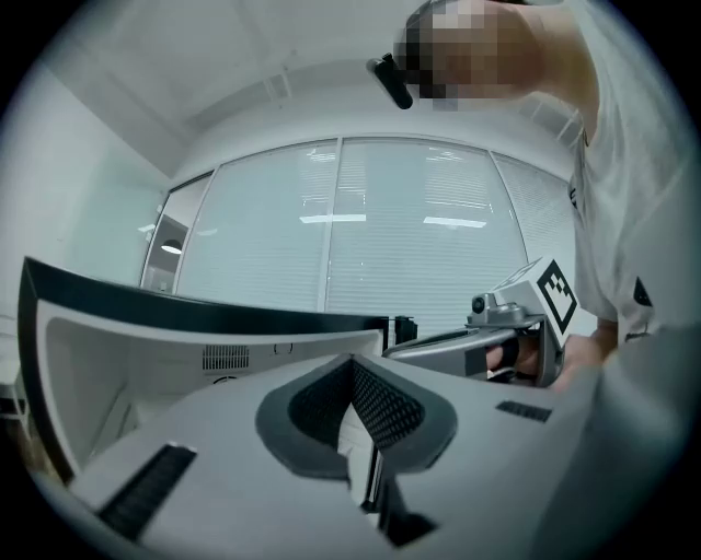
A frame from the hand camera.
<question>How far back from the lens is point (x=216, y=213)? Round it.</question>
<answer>It's roughly 85 cm from the lens.</answer>
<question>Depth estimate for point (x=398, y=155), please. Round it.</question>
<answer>84 cm.</answer>
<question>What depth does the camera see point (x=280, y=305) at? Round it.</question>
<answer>About 70 cm.</answer>
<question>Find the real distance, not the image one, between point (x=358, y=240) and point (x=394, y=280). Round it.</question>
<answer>It's about 24 cm.</answer>
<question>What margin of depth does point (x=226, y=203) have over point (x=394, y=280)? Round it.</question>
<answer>17 cm behind.</answer>
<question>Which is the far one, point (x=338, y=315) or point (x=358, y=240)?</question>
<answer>It would be point (x=358, y=240).</answer>
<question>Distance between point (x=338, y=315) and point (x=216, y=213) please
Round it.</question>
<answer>The distance is about 117 cm.</answer>
